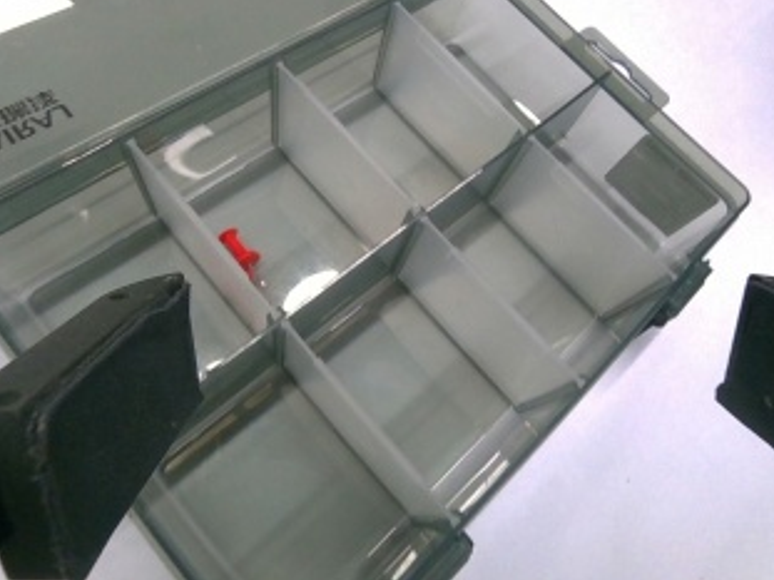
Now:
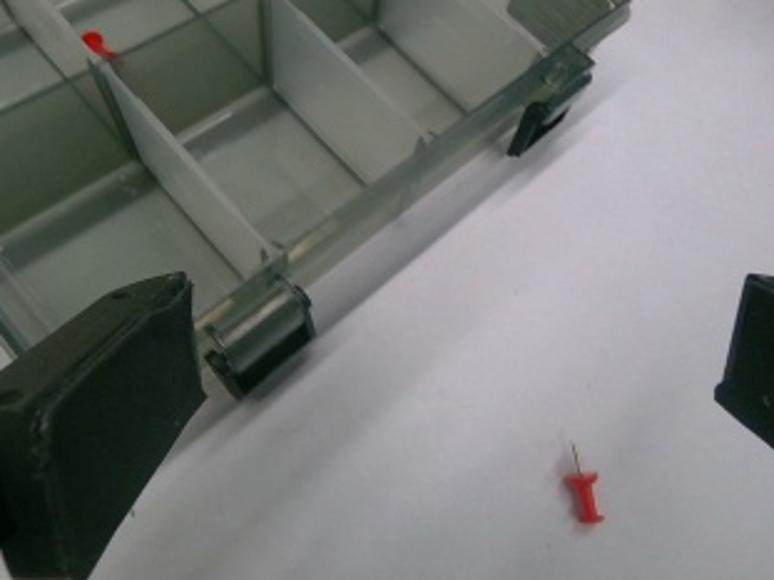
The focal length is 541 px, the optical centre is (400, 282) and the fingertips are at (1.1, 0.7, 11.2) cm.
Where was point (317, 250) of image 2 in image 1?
[486, 497]
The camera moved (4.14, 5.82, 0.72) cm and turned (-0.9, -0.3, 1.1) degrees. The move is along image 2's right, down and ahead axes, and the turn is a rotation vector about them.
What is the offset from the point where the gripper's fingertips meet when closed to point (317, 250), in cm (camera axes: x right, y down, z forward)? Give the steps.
Same point in image 1: (486, 497)
Lens distortion: small
Without the rotation = (486, 497) rotated by (0.9, 0.3, -1.1) degrees = (492, 486)
Disparity in y = 486 - 250 = 236 px
Pixels from centre = 486 - 282 = 204 px
Depth = (focal length · move down - pixels from centre · move ahead) / disparity = (541 · 5.82 - 204 · 0.72) / 236 = (3148.62 - 146.88) / 236 = 3001.74 / 236 = 12.7 cm
Right of the camera = (x - centre x) · depth / focal length = (317 - 400) · 12.7 / 541 = -1.9 cm
Down from the camera = (y - centre y) · depth / focal length = (250 - 282) · 12.7 / 541 = -0.8 cm
From the fingertips = (right, down, depth) - fingertips = (-1.9, -0.8, 12.7) - (1.1, 0.7, 11.2) = (-3.0, -1.5, 1.5) cm
Is that point where the fingertips would close? no
